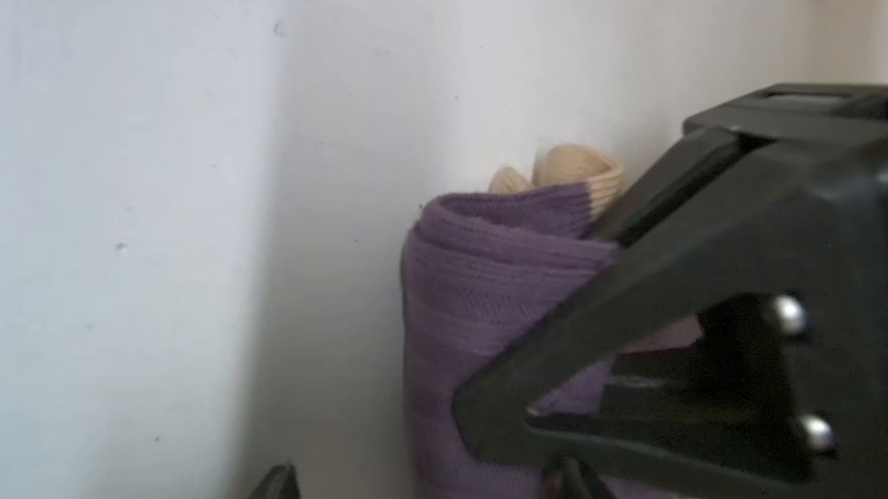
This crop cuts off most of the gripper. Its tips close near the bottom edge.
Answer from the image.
Are the gripper and the purple sock @ x=441, y=363 aligned to within 4 cm? Return a boolean.
=> true
depth from camera for the purple sock @ x=441, y=363
Round it.
=> around 10 cm
